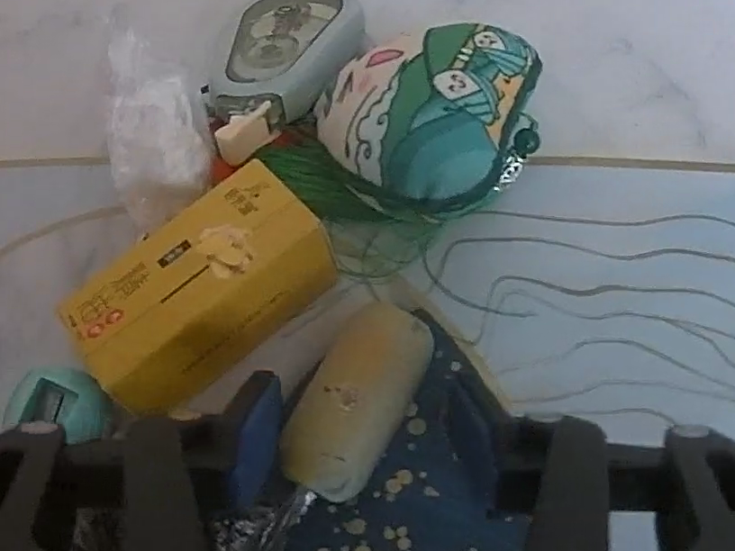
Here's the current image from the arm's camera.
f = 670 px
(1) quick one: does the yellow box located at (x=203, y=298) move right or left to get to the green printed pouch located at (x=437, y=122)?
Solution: right
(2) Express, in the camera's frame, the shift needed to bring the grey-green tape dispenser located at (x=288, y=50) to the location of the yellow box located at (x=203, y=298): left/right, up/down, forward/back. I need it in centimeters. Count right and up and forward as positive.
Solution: -1.4, -7.7, -5.6
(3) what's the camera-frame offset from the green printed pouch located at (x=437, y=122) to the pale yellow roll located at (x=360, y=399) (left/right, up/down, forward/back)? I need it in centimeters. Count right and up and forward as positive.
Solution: -1.9, -6.8, -0.9
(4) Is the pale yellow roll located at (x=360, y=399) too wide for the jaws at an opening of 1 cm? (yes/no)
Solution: yes
